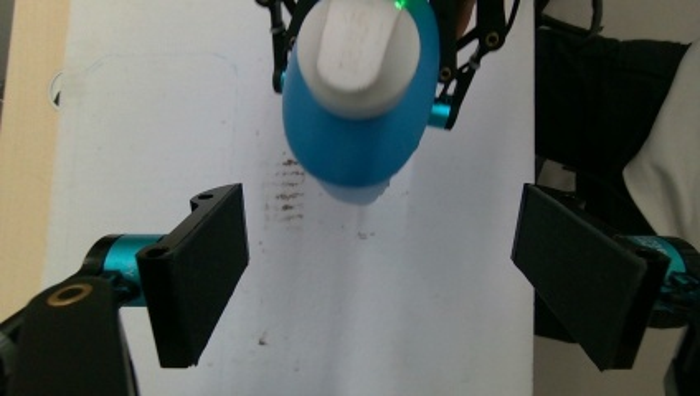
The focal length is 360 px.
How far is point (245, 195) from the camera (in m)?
0.367
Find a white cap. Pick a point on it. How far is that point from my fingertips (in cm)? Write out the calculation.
Where the fingertips would meet: at (380, 222), depth: about 11.4 cm
White cap: at (359, 40), depth: about 9.5 cm
Forward = object depth - fingertip depth = 9.5 - 11.4 = -1.9 cm
Right of the fingertips: about -0.7 cm
Down from the fingertips: about -5.0 cm
Distance = sqrt(forward^2 + right^2 + down^2) = sqrt((-1.9)^2 + (-0.7)^2 + (-5.0)^2) = 5.4 cm
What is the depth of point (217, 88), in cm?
37.9
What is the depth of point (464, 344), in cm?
33.5
